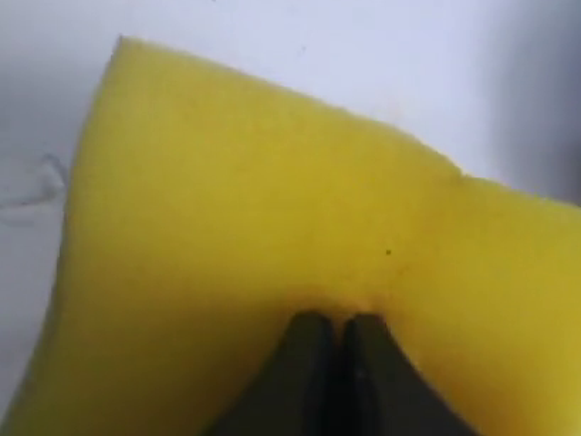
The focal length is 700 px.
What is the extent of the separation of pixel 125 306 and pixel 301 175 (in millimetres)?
38

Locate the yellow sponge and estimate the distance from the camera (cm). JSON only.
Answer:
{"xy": [301, 220], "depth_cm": 12.6}

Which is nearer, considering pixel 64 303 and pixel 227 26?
pixel 64 303

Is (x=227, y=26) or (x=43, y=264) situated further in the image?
(x=227, y=26)

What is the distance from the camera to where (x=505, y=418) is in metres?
0.122

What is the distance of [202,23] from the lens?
23.7 centimetres

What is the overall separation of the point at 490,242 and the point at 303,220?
35 mm

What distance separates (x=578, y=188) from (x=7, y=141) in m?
0.191

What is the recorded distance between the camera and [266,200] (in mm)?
126

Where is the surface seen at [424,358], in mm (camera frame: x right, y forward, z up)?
(24, 125, -25)

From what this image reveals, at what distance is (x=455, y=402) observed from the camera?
0.405 feet

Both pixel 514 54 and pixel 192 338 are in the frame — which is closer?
pixel 192 338

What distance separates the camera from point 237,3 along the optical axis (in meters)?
0.243

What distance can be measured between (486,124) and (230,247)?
0.156 meters

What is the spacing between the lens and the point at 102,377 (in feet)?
0.389

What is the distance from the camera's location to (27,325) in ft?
0.635

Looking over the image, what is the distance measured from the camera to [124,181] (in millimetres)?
125

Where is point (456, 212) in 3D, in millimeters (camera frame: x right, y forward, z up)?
(31, 131, 1)
